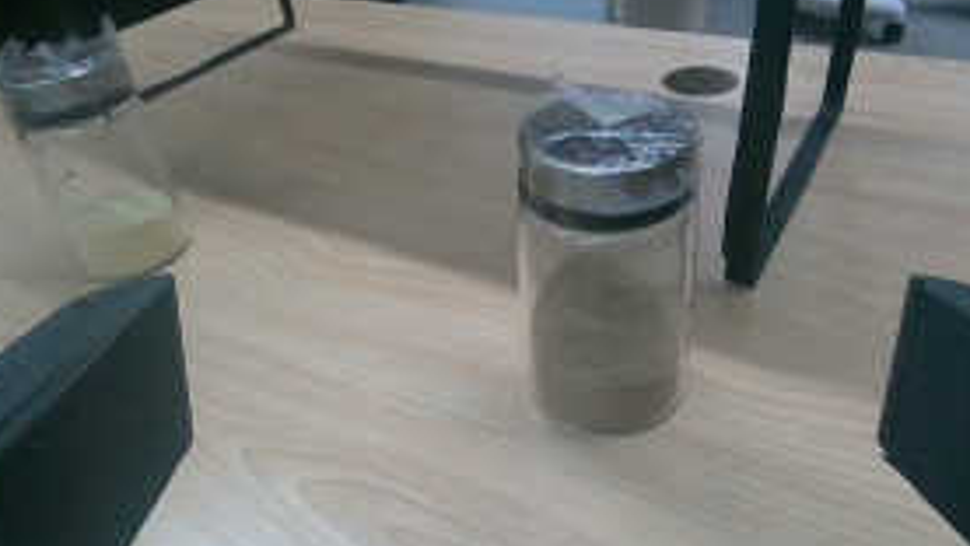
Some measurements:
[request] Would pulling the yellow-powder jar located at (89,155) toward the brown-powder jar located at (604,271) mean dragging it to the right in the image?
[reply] yes
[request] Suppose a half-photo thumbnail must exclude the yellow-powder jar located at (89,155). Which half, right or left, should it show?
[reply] right
